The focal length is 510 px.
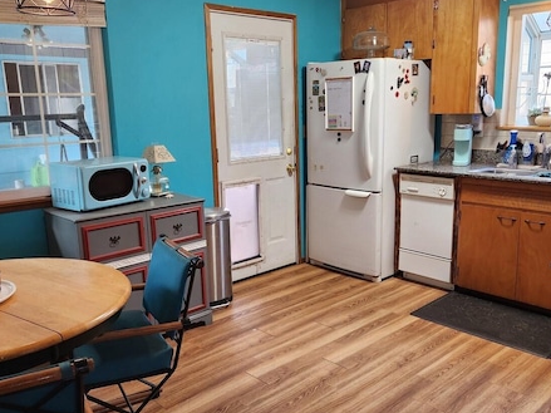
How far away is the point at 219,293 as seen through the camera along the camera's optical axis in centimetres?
357

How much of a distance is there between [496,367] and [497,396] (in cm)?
29

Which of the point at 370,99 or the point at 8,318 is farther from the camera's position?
the point at 370,99

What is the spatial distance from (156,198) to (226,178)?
785 mm

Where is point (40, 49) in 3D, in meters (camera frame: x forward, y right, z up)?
(3.13, -1.39, 0.93)

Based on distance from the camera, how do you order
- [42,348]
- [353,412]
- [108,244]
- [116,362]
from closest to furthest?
[42,348] < [116,362] < [353,412] < [108,244]

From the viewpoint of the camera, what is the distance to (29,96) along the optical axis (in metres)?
3.12

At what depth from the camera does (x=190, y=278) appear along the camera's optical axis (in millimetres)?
2137

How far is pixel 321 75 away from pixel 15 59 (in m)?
2.19

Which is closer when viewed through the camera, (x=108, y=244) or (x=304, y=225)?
(x=108, y=244)

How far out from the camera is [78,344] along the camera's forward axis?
5.33 feet

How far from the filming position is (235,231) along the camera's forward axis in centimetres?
418

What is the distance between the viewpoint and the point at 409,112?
399cm

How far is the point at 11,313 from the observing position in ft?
5.67

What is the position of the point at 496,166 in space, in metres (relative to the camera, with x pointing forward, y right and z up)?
(3.87, 1.70, 0.31)

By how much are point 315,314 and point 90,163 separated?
1.72 m

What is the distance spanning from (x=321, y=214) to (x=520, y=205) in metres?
1.64

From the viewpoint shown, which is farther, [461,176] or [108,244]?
[461,176]

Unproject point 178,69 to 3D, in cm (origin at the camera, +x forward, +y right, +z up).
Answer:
(361, -67, 95)

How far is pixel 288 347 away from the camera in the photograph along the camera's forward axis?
3.03 meters

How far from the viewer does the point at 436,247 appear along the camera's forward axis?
12.6 feet

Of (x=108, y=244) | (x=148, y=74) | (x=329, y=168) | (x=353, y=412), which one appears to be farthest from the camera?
(x=329, y=168)

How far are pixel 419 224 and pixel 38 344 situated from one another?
3.01 m
